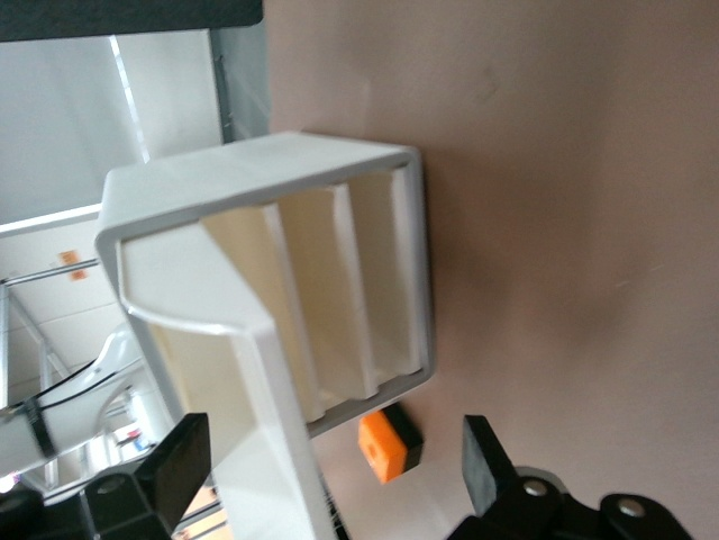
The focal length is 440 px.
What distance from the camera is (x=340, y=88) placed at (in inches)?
21.11

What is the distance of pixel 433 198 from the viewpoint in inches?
17.09

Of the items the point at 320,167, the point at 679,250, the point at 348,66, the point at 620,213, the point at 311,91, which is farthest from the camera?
the point at 311,91

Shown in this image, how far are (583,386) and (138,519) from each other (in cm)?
32.4

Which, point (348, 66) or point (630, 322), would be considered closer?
point (630, 322)

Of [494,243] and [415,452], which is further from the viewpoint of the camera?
[415,452]

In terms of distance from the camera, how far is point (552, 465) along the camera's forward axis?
0.389m

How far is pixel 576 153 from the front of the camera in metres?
0.281

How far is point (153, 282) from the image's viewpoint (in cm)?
25.0

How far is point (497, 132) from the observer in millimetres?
335

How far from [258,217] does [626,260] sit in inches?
11.12

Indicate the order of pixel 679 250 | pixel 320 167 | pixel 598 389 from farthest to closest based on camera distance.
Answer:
1. pixel 320 167
2. pixel 598 389
3. pixel 679 250

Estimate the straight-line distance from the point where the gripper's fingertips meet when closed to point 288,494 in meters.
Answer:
0.156

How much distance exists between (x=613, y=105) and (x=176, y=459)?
0.921 feet

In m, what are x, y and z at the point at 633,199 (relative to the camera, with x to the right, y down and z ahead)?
(0.160, -0.044, 0.256)

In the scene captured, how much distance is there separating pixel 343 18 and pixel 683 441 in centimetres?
50.2

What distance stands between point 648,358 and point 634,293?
1.72 inches

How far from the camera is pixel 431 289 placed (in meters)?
0.486

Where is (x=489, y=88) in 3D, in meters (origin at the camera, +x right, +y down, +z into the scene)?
(0.096, -0.142, 0.329)

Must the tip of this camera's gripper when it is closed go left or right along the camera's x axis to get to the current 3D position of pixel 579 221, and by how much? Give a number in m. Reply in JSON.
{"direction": "right", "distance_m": 0.156}

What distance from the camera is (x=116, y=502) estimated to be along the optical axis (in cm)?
10.2

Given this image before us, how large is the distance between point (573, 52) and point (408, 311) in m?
0.303

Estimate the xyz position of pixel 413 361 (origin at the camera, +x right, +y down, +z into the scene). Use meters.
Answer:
(0.061, 0.104, 0.524)

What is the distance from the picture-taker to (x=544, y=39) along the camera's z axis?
278 mm

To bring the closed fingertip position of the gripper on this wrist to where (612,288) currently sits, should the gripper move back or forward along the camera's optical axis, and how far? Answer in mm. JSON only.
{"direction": "forward", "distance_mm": 121}

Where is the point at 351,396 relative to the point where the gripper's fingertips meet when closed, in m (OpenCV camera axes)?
(-0.004, 0.081, 0.347)

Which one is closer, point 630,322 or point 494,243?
point 630,322
